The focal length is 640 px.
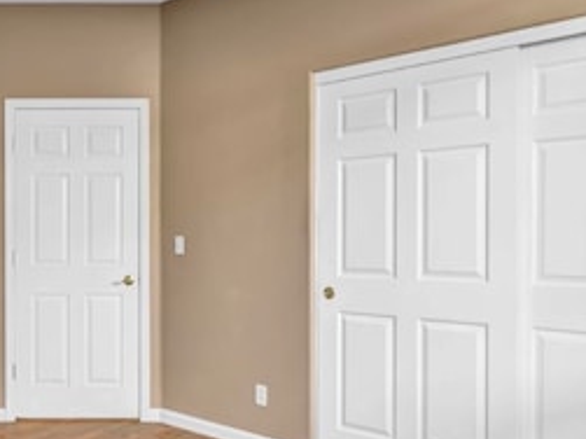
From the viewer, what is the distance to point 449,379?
10.5ft

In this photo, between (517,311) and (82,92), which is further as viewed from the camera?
(82,92)

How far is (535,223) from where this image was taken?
3057mm

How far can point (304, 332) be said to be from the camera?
356cm

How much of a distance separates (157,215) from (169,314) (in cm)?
64

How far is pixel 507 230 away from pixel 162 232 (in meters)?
2.01

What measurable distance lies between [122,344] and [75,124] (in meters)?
1.45

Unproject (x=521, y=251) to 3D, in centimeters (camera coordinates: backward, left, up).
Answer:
(-306, -90, -14)

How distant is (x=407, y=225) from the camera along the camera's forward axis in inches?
130

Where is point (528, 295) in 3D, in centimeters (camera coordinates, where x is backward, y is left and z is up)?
(-305, -93, -33)

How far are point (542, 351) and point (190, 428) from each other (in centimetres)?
200

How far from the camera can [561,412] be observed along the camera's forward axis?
2.97 meters

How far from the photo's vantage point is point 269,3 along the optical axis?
3721mm

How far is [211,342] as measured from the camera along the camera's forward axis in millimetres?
3896

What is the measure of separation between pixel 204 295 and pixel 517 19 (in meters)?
2.12

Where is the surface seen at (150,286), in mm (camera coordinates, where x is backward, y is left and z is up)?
(-4080, 932, -433)

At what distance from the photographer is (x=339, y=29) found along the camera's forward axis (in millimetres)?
3485

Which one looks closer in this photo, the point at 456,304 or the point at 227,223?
the point at 456,304

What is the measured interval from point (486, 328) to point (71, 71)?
2779 millimetres

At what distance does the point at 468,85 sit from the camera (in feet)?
10.4
